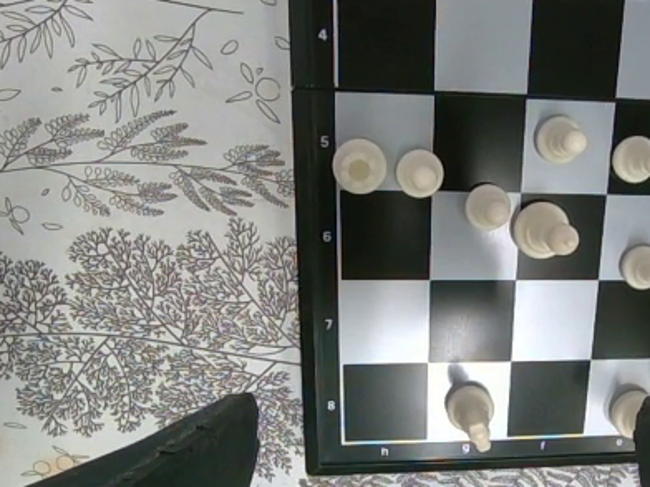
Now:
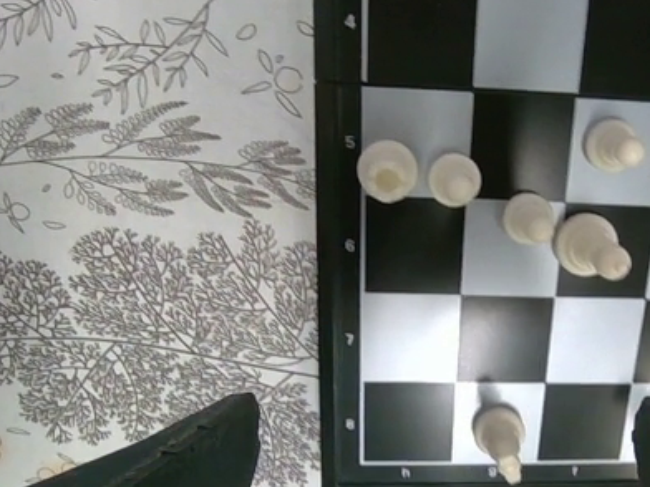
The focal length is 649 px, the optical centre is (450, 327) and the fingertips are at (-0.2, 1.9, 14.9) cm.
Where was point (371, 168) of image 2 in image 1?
[345, 164]
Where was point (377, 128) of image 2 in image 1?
[349, 128]
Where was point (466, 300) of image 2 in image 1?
[435, 285]
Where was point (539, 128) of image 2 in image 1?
[493, 127]
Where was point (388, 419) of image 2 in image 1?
[367, 400]
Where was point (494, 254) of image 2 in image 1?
[459, 241]
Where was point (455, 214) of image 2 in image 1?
[421, 205]
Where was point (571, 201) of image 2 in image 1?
[526, 191]
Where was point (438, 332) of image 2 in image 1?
[410, 315]
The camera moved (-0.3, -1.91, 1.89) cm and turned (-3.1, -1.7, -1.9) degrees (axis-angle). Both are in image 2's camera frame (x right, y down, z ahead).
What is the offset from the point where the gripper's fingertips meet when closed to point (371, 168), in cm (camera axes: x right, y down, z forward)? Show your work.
Match in image 1: (345, 164)
Lens distortion: small
Without the rotation = (345, 164) rotated by (3.1, 1.7, 1.9) degrees = (369, 124)
Parallax in y = 124 − 168 = -44 px
Pixels from centre = 124 − 327 = -203 px
Depth = (focal length × move down − pixels from centre × move ahead) / parallax = (649 × (-1.91) − (-203) × 1.89) / (-44) = (-1239.59 − (-383.67)) / (-44) = -855.92 / (-44) = 19.5 cm
Right of the camera = (x − centre x) × depth / focal length = (371 − 450) × 19.5 / 649 = -2.4 cm
Down from the camera = (y − centre y) × depth / focal length = (168 − 327) × 19.5 / 649 = -4.8 cm
Offset = (right, down, depth) − fingertips = (-2.4, -4.8, 19.5) − (-0.2, 1.9, 14.9) = (-2.2, -6.7, 4.6) cm
Between the fingers? no
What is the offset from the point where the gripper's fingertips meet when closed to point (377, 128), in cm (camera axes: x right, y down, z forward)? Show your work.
Match in image 1: (349, 128)
Lens distortion: small
Without the rotation = (349, 128) rotated by (3.1, 1.7, 1.9) degrees = (374, 87)
Parallax in y = 87 − 128 = -41 px
Pixels from centre = 87 − 327 = -240 px
Depth = (focal length × move down − pixels from centre × move ahead) / parallax = (649 × (-1.91) − (-240) × 1.89) / (-41) = (-1239.59 − (-453.6)) / (-41) = -785.99 / (-41) = 19.2 cm
Right of the camera = (x − centre x) × depth / focal length = (377 − 450) × 19.2 / 649 = -2.2 cm
Down from the camera = (y − centre y) × depth / focal length = (128 − 327) × 19.2 / 649 = -5.9 cm
Offset = (right, down, depth) − fingertips = (-2.2, -5.9, 19.2) − (-0.2, 1.9, 14.9) = (-2.0, -7.8, 4.3) cm
Between the fingers? no
